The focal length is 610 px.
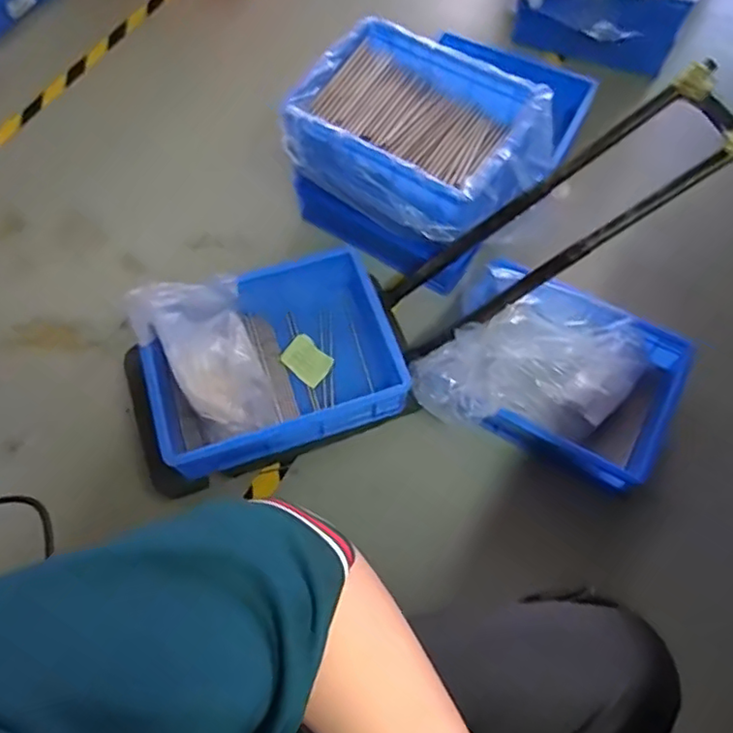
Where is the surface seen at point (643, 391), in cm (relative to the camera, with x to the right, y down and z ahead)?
(52.8, 4.8, 116.1)

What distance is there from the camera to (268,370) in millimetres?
1091

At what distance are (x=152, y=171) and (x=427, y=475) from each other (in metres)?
1.00

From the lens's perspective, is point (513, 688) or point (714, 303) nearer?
point (513, 688)

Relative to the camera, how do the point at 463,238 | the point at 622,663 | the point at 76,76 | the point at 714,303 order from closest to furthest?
the point at 622,663 → the point at 463,238 → the point at 714,303 → the point at 76,76

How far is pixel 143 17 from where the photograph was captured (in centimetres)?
162.7

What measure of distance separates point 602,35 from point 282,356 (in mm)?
1054

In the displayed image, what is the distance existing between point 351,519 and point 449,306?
0.47 meters

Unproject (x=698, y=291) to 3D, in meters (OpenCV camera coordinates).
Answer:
(0.747, -0.167, 1.367)

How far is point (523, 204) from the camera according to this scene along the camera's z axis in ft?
3.28

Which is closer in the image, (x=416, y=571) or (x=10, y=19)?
(x=416, y=571)

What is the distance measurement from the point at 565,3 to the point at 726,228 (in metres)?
0.61

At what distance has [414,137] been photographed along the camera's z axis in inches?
44.51

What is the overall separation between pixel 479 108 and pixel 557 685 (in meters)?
1.00

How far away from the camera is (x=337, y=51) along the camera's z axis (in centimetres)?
112.0

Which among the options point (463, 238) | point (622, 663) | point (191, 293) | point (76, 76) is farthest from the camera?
point (76, 76)

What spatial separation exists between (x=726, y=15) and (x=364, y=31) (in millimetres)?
1175

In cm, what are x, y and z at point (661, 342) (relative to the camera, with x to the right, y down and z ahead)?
(53.2, -4.4, 109.7)

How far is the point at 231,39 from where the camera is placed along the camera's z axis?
5.250 feet

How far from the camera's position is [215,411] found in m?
1.01

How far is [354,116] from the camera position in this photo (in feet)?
3.69

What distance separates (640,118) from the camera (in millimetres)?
912

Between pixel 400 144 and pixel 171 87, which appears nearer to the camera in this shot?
pixel 400 144
